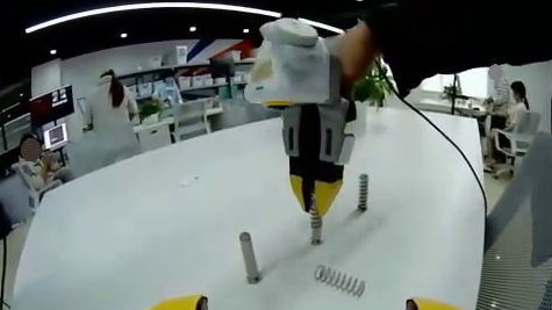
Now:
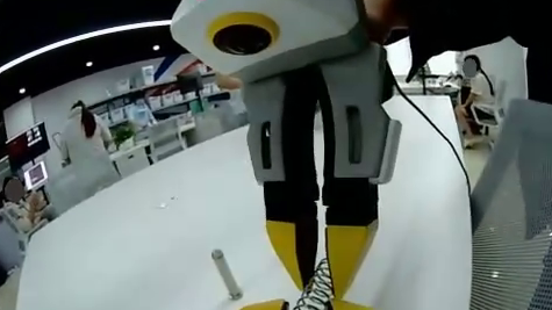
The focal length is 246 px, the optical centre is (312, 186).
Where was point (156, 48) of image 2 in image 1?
[192, 29]
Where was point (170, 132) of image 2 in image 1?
[195, 114]
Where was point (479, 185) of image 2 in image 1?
[495, 208]
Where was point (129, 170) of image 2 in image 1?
[151, 144]
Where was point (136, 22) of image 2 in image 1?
[176, 1]
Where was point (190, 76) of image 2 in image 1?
[223, 61]
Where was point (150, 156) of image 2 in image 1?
[173, 134]
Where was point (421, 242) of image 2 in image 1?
[435, 254]
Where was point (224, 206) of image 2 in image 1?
[248, 192]
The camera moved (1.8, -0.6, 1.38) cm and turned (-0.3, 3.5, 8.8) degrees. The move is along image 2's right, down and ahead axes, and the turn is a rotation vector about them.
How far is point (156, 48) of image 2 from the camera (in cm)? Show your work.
Same point in image 1: (192, 29)
Lens distortion: too large to triangulate
Depth ~ 426.6 cm
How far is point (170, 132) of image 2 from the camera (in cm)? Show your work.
Same point in image 1: (195, 114)
Lens distortion: too large to triangulate
Depth ~ 275.5 cm
